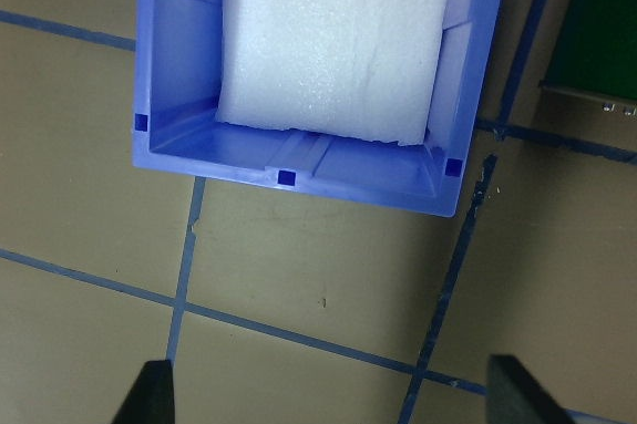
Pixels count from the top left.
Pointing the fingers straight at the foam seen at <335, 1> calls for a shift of 2.4cm to the right and 17.0cm up.
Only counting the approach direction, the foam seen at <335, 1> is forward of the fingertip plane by 24.0cm.
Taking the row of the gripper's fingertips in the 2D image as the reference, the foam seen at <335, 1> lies above it.
